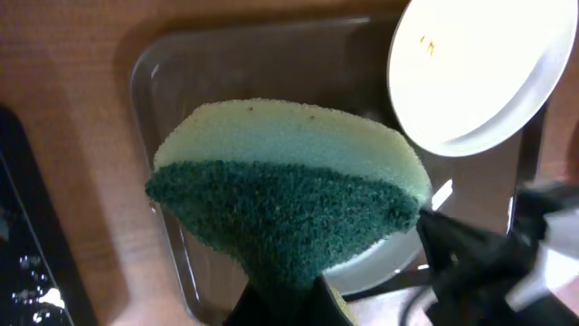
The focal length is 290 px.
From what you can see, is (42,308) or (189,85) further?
(42,308)

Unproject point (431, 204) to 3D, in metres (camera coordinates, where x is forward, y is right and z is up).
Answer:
(0.333, 0.160, -0.046)

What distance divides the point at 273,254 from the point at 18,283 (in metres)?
0.346

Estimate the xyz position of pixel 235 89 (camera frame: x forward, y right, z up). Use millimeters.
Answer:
(268, -50, 68)

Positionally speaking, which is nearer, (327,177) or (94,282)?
(327,177)

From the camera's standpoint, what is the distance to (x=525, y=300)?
0.198 metres

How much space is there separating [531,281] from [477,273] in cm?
3.1

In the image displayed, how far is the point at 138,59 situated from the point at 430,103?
10.88 inches

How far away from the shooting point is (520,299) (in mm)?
198

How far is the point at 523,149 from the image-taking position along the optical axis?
34.0 centimetres

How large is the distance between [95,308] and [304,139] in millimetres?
352

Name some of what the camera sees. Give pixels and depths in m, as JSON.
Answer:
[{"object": "green sponge", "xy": [289, 189], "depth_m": 0.062}]

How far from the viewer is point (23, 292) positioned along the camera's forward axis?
0.283 m

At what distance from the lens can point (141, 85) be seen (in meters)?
0.252

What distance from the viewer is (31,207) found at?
26.3 cm

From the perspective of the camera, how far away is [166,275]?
307mm

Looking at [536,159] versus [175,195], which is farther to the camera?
[536,159]

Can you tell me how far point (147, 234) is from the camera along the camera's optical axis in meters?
0.291
